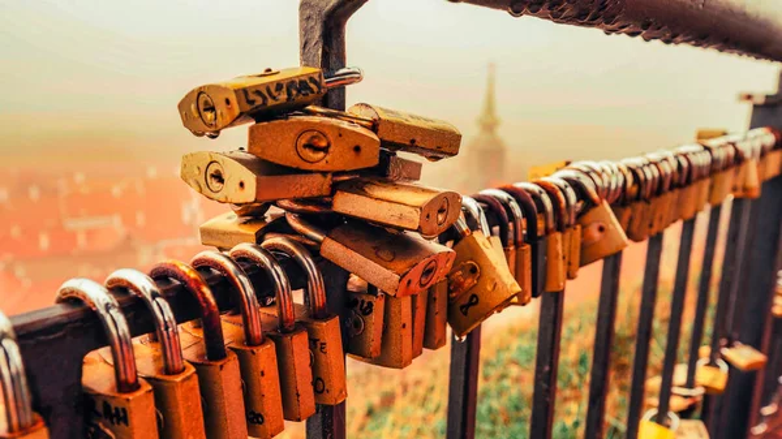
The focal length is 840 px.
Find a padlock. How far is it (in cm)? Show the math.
Location: (257, 97)
Opposite edges: (180, 116), (360, 72)
Size in the image = sqrt((360 - 180)^2 + (116 - 72)^2) = 185 px
Actual size: about 6.0 cm
Distance = focal length * actual size / size in the image = 840 * 6.0 / 185 = 27.2 cm
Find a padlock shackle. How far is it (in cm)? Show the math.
Location: (108, 325)
Opposite edges: (78, 278), (140, 386)
Size in the image = sqrt((140 - 78)^2 + (386 - 278)^2) = 125 px
Actual size: about 3.8 cm
Distance = focal length * actual size / size in the image = 840 * 3.8 / 125 = 25.5 cm
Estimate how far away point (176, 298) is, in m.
0.27
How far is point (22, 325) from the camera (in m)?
0.25
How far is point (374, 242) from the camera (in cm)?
28.9
